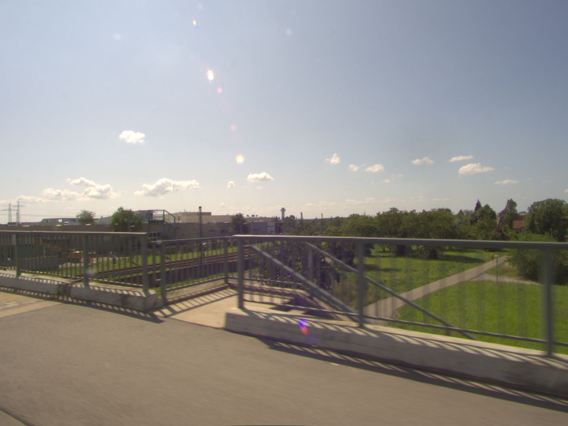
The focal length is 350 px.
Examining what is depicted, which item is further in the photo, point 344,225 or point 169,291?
point 344,225

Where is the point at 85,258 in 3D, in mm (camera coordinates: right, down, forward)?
(-3512, 772, 5979)

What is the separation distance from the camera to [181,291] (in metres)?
45.6

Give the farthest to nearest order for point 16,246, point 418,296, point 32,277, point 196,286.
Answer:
point 196,286, point 418,296, point 16,246, point 32,277

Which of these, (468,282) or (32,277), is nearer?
(32,277)

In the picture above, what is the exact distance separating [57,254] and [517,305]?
143 ft

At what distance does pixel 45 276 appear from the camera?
270 inches

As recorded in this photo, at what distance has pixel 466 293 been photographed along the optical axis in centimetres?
4374

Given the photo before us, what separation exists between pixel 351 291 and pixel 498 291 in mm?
20362

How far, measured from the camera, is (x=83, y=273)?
5.99 m

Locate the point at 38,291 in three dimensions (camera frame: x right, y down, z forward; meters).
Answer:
(-4.69, 1.44, 6.40)

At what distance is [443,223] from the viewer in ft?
260

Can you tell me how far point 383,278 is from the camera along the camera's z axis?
51010 mm

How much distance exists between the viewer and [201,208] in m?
76.5

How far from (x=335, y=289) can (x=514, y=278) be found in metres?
37.2

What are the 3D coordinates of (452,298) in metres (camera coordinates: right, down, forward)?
(19.38, 9.46, 41.14)

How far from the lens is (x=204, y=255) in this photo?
6.42 meters

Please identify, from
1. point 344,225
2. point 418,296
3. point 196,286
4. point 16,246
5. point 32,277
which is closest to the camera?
point 32,277

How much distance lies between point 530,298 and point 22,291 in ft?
160

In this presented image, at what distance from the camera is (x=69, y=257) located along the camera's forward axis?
644 cm

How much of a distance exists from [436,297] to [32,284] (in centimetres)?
4166

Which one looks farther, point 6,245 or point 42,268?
point 6,245

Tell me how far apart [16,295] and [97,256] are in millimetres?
1795
